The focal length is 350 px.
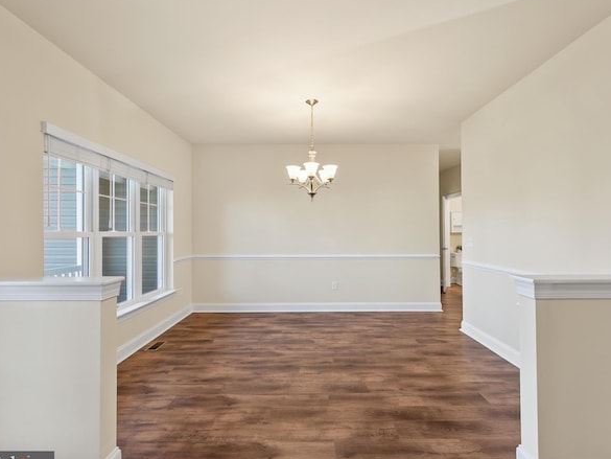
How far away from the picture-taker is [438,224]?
5588mm

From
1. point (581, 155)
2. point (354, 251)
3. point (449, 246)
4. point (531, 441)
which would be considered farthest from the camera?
point (449, 246)

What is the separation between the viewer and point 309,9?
2136mm

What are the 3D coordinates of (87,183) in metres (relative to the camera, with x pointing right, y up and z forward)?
(-1.96, 0.41, 3.18)

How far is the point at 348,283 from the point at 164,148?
3.31 meters

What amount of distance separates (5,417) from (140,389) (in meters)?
1.20

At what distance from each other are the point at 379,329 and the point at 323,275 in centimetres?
138

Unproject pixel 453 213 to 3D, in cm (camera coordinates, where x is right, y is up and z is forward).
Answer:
(371, 39, 882)

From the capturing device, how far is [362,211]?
560 cm

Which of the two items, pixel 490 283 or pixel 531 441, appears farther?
pixel 490 283

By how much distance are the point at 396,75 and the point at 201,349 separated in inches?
132

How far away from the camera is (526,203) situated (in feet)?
10.6

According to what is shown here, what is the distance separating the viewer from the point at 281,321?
500 centimetres

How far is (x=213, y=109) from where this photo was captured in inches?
155

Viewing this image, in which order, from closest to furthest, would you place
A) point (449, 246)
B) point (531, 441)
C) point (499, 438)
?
point (531, 441) → point (499, 438) → point (449, 246)

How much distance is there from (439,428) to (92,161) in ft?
11.1

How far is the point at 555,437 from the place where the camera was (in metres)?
1.77

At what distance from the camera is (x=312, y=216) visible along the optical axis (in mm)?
5627

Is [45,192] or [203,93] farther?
[203,93]

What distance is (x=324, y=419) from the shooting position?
2.40m

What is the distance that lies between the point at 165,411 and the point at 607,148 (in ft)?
11.6

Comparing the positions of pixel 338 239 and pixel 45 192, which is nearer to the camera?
pixel 45 192

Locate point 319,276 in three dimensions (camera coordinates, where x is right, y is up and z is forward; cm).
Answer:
(22, -75, 563)
